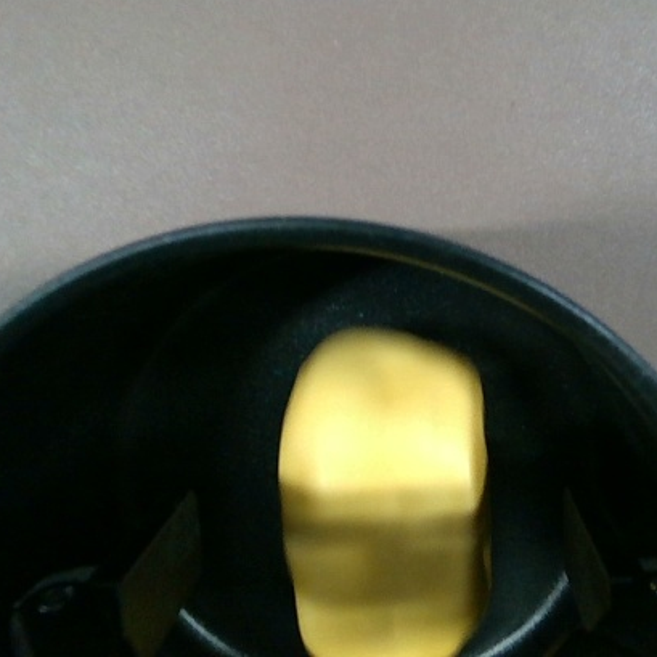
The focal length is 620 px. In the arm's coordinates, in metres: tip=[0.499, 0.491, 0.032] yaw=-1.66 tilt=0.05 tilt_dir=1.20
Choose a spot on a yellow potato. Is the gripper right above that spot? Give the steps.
Yellow potato: at (378, 448)
Where the gripper would land: (381, 500)
Error right in the picture ≈ 0.001 m
Error up in the picture ≈ 0.020 m
Picture right, in the arm's axes = (cos(yaw), sin(yaw)) = (cos(-1.66), sin(-1.66)) = (-0.089, -0.996)
Picture up, in the arm's axes = (-sin(yaw), cos(yaw)) = (0.996, -0.089)
Move = error right · picture right + error up · picture up = 0.001 · (-0.089, -0.996) + 0.020 · (0.996, -0.089) = (0.020, -0.003) m
Goal = tip + move = (0.499, 0.491) + (0.020, -0.003) = (0.519, 0.488) m
Length of the move = √(0.020² + (-0.003)²) = 0.02022 m
Lined up (within 0.02 m)? 0.02022 ≥ 0.02, so no
